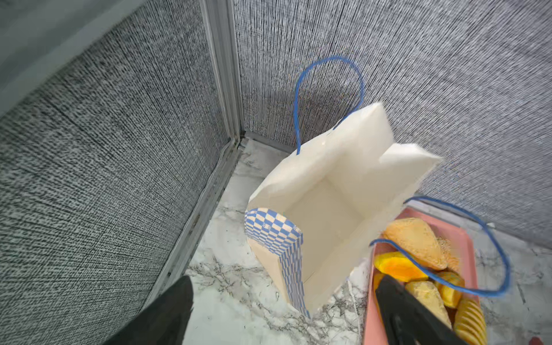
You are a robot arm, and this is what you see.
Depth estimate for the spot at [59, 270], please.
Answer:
approximately 24.5 centimetres
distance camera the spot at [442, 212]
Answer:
approximately 56.5 centimetres
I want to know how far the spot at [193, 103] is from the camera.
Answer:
approximately 39.6 centimetres
